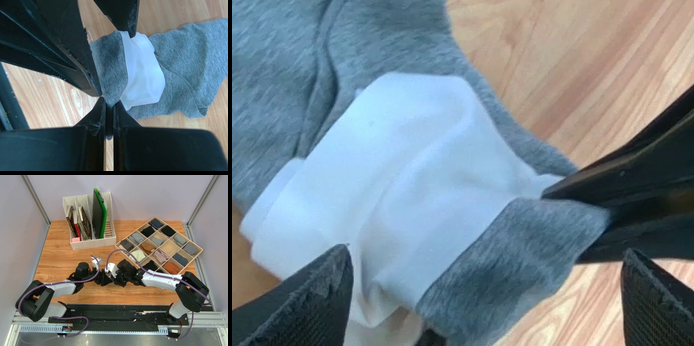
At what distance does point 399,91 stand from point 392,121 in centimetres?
1.2

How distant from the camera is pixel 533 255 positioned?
0.145 m

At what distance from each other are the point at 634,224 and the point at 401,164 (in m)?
0.062

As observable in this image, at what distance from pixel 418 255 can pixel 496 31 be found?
13.0 centimetres

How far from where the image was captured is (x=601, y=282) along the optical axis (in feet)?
0.823

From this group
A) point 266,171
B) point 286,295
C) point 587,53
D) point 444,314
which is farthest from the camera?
point 587,53

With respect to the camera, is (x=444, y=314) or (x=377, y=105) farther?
(x=377, y=105)

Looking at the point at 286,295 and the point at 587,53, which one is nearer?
the point at 286,295

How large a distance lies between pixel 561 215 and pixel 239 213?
0.093m

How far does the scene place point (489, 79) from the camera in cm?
24.0

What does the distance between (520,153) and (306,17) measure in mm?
77

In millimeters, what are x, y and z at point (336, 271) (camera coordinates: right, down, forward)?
(-26, 21, 132)

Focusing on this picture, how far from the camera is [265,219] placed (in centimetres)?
17.0

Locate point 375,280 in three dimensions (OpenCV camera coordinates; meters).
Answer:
(-0.020, 0.025, 0.146)

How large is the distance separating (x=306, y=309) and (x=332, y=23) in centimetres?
10.7

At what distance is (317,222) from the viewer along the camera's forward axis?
0.166 meters

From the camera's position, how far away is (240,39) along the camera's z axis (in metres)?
0.178

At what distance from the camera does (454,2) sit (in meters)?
0.238

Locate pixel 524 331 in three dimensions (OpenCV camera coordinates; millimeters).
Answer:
(22, 57, 227)

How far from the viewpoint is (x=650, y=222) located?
15.0 centimetres

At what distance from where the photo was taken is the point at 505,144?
19.2 cm

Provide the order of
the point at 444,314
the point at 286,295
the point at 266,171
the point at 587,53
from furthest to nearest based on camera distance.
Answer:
the point at 587,53 > the point at 266,171 > the point at 444,314 > the point at 286,295

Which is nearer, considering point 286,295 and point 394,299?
point 286,295
